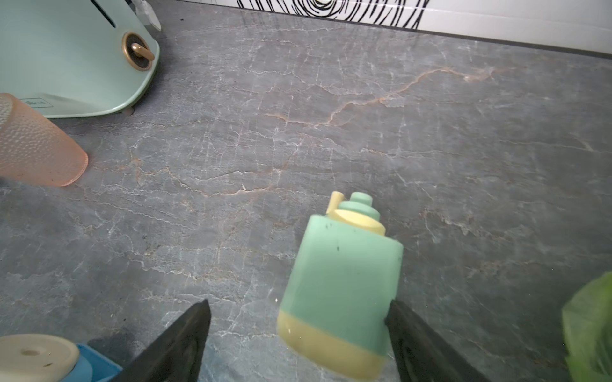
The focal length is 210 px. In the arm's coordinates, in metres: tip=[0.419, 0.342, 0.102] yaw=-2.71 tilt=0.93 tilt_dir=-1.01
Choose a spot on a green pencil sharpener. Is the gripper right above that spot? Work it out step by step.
Green pencil sharpener: at (341, 285)
Spot straight below the gripper: (303, 311)
Offset right in the picture ≈ 0.019 m
Offset up in the picture ≈ 0.011 m
Picture right, in the arm's axes = (cos(yaw), sin(yaw)) = (cos(-2.71), sin(-2.71)) = (-0.908, -0.418)
Picture up, in the arm's axes = (-sin(yaw), cos(yaw)) = (0.418, -0.908)
Move = offset right * picture right + offset up * picture up = 0.019 * (-0.908, -0.418) + 0.011 * (0.418, -0.908) = (-0.013, -0.018) m
Target = tip + move = (0.419, 0.342) + (-0.013, -0.018) = (0.406, 0.324) m
Distance to move = sqrt((-0.013)^2 + (-0.018)^2) = 0.022 m
Lined up (within 0.02 m)? 0.022 >= 0.02, so no
